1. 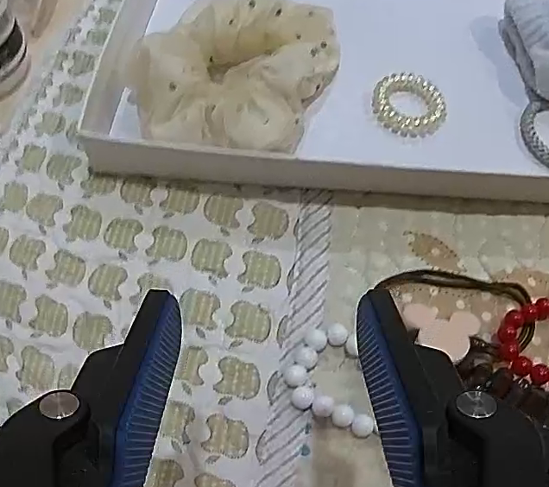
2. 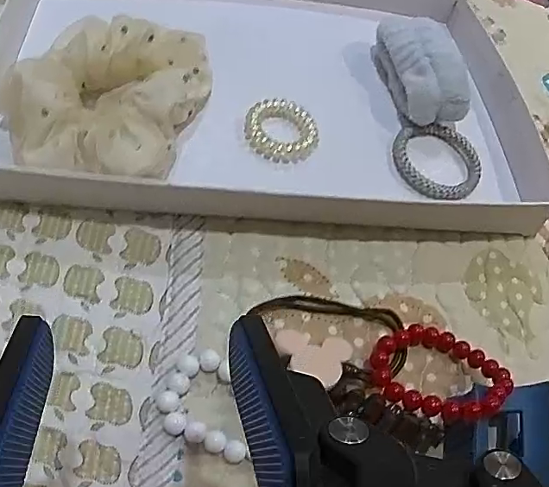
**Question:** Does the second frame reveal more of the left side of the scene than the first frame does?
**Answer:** No.

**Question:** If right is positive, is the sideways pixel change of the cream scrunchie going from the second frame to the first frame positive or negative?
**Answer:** Positive.

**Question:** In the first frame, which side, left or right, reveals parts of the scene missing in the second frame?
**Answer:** Left.

